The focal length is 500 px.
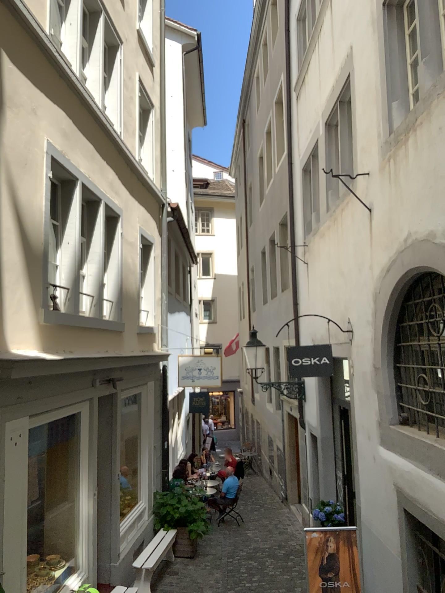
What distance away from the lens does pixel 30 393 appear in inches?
171

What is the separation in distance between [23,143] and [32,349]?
182cm

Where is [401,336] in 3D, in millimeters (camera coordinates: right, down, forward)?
(1708, 396, 4793)

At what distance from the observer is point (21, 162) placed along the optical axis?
4.33 metres

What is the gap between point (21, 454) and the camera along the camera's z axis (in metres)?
4.07

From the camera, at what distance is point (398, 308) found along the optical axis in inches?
188

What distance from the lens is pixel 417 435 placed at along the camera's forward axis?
445cm

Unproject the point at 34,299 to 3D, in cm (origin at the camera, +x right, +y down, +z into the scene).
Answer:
(-169, 4, 447)

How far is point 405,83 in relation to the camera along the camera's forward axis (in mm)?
4402

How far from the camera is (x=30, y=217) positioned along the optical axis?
4434 millimetres

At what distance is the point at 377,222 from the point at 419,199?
843 millimetres

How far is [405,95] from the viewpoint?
4.38 m

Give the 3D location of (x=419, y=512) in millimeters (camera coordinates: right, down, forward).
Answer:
(1765, 1955, 4484)

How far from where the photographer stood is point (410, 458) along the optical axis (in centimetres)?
453
